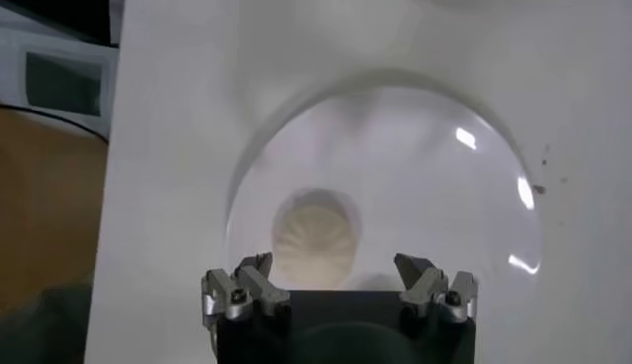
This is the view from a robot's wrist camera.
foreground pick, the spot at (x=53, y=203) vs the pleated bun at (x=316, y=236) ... The pleated bun at (x=316, y=236).
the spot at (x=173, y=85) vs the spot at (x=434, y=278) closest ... The spot at (x=434, y=278).
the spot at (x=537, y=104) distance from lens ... 35 cm.
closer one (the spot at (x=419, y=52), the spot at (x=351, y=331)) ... The spot at (x=351, y=331).
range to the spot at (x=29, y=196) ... 99 cm.
